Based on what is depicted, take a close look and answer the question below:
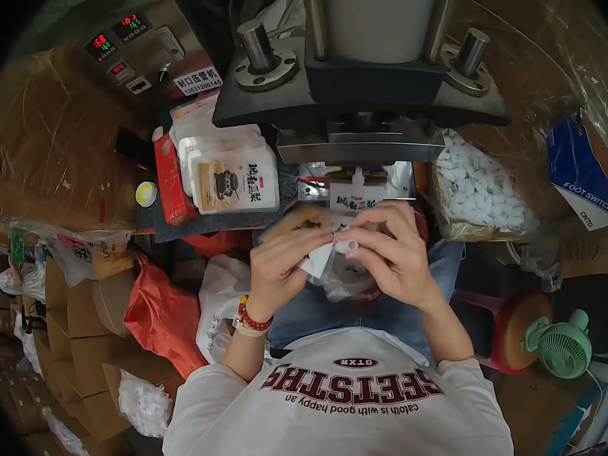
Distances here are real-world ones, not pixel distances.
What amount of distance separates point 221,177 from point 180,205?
99 millimetres

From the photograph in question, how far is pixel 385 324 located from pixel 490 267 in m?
0.814

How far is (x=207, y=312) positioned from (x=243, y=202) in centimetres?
34.6

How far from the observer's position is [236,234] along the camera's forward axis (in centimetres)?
79.1

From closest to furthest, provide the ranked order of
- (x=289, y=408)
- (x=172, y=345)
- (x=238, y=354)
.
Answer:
(x=289, y=408)
(x=238, y=354)
(x=172, y=345)

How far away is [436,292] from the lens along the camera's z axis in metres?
0.236

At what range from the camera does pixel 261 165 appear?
41.6cm

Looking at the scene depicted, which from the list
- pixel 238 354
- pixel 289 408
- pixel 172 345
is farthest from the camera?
pixel 172 345

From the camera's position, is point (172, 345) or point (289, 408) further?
point (172, 345)

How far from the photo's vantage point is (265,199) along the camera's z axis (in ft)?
1.412

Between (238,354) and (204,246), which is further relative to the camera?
(204,246)

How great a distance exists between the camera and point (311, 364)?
275mm

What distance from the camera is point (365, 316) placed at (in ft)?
1.734

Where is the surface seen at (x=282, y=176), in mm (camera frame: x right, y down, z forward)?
(-42, -99, 445)

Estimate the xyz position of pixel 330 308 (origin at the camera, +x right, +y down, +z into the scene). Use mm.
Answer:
(64, 193, 538)

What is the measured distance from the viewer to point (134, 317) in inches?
21.77

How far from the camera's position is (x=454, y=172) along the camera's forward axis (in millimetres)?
356

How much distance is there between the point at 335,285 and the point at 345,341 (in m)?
0.237

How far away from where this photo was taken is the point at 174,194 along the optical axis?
42.2 centimetres

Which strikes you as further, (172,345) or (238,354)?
(172,345)

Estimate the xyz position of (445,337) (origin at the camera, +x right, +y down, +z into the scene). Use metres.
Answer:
(0.203, 0.158, 0.267)

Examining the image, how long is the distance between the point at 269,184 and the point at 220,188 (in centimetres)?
10.3

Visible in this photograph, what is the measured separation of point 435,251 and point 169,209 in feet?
2.053
